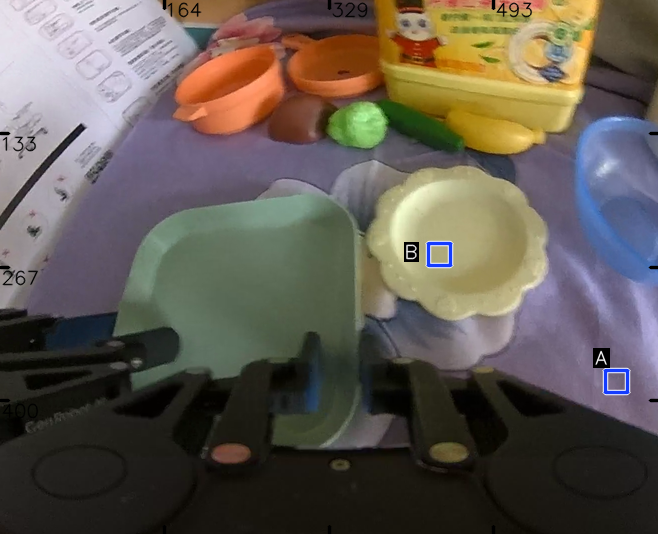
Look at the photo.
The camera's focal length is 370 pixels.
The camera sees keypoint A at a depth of 13.6 cm.
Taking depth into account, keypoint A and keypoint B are 11.8 cm apart.
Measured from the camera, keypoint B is 19.2 cm away.
